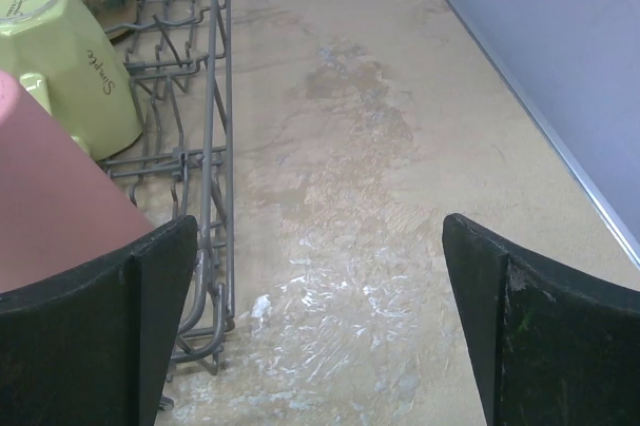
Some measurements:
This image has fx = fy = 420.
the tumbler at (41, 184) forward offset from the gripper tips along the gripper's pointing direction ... 0.030 meters
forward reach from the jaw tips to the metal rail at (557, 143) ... 0.161 meters
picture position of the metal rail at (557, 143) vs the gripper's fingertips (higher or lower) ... higher
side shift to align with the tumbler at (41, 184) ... 0.123 meters left
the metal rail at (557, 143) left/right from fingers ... 0.202 meters right
